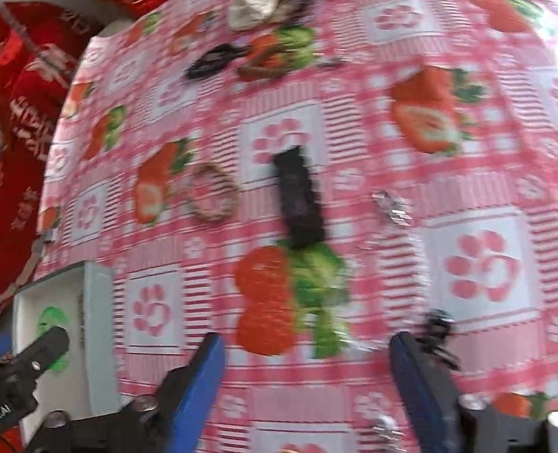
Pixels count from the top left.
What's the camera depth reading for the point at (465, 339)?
The image puts the point at (465, 339) at a depth of 6.2 inches.
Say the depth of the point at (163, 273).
Looking through the camera, the point at (163, 273) is about 10.3 inches away.
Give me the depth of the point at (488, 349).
The camera is separated from the point at (488, 349) by 5.9 inches.
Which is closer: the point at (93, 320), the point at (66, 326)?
Looking at the point at (93, 320) and the point at (66, 326), what sits nearer the lens is the point at (93, 320).
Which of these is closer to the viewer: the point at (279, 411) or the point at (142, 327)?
The point at (279, 411) and the point at (142, 327) differ in depth, and the closer of them is the point at (279, 411).
